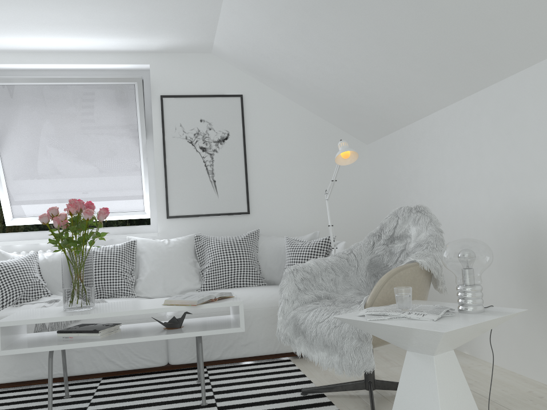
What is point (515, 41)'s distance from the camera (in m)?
2.49

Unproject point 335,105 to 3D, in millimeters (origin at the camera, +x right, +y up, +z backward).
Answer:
(520, 833, -4247)

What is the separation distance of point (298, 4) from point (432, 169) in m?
1.47

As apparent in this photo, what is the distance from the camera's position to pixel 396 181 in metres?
4.17

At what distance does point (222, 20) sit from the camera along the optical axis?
381 cm

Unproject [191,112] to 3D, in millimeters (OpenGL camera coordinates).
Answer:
(-721, 808, -4432)

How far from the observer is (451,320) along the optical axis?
69.9 inches

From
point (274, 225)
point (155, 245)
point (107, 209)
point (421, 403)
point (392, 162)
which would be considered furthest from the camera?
point (274, 225)

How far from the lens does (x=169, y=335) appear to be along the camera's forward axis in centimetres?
257

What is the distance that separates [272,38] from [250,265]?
168 centimetres

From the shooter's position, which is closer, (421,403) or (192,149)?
(421,403)

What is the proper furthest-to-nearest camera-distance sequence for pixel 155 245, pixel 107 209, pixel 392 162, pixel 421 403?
pixel 392 162 > pixel 155 245 > pixel 107 209 > pixel 421 403

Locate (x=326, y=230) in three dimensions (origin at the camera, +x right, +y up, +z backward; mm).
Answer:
(478, -236, -4614)

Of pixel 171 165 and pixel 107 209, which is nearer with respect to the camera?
pixel 107 209

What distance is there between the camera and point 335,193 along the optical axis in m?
4.65

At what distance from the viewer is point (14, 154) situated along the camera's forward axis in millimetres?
4332

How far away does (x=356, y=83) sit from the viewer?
12.2 ft

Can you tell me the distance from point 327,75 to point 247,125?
100cm

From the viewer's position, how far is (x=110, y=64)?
4337mm

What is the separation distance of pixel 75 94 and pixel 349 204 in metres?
2.57

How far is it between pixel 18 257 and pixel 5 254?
9 centimetres

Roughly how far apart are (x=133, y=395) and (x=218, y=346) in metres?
0.65

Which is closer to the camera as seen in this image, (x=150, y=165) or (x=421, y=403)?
(x=421, y=403)
